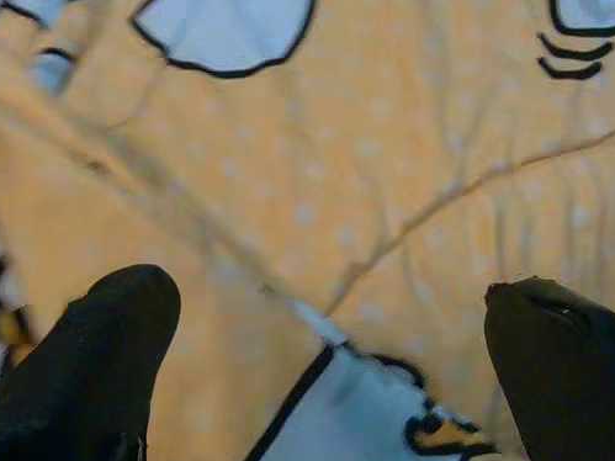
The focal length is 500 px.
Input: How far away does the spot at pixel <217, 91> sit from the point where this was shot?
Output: 0.286 m
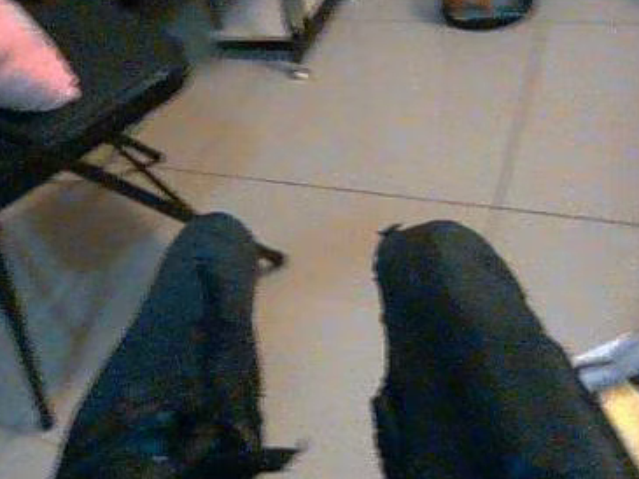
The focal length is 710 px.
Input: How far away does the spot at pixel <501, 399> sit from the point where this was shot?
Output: 0.065 m
